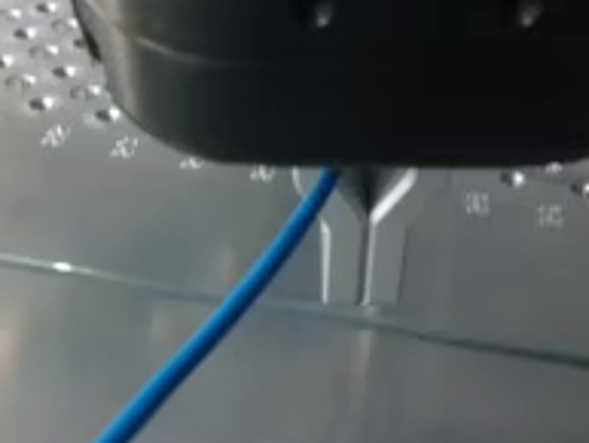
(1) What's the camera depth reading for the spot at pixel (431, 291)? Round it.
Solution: 22 centimetres
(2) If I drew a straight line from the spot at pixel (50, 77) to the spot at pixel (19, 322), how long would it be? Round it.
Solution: 11 centimetres
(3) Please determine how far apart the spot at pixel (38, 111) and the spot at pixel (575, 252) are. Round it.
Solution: 16 centimetres
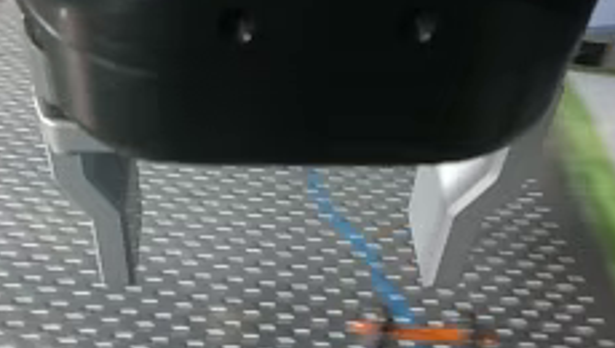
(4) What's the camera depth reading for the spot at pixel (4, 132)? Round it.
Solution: 60 centimetres
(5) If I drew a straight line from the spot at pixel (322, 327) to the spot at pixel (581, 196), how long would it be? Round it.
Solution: 27 centimetres
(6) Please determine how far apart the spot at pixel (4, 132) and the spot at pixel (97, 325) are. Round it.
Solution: 23 centimetres
